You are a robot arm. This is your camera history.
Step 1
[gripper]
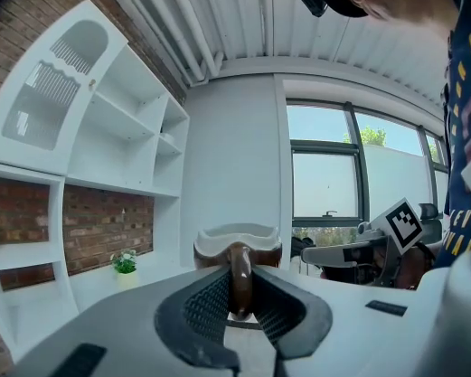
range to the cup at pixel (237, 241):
11.1 cm
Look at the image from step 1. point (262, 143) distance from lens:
121.5 cm
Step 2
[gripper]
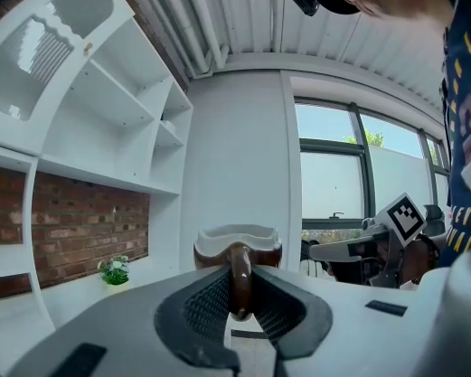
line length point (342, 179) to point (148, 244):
193.5 cm
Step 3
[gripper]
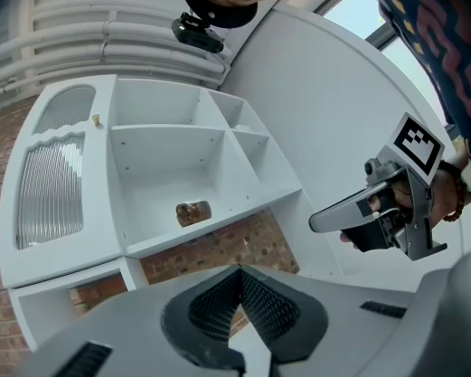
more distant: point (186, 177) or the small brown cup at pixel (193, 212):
point (186, 177)
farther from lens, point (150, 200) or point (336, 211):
point (150, 200)
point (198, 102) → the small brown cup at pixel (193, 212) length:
59.5 cm
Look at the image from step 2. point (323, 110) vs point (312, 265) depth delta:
43.8 cm
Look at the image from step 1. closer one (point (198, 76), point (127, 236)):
point (127, 236)
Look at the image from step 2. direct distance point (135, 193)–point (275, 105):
138.7 cm
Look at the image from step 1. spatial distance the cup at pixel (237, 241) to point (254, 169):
110.9 cm
